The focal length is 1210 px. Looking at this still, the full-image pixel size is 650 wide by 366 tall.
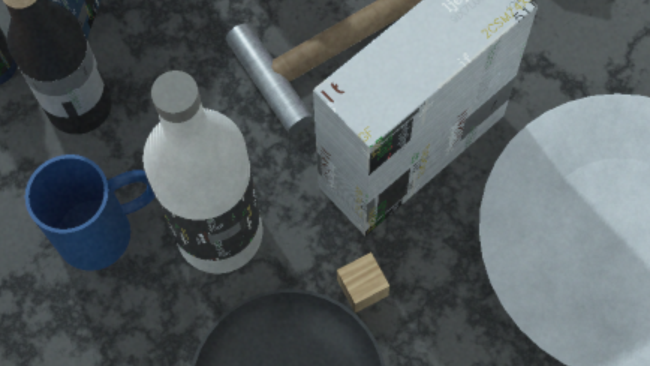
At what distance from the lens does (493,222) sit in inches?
41.15

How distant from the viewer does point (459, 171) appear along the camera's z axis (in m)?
1.08

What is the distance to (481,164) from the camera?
42.65 inches

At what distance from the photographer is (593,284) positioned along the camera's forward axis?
40.96 inches

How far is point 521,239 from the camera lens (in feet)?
3.44

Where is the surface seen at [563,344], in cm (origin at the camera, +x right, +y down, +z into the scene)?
(19.9, 13.4, 101.0)

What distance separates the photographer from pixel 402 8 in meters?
1.11

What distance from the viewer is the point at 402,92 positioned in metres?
0.88

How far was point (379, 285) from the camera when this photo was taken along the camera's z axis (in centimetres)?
101.4

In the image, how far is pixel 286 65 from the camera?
1092mm
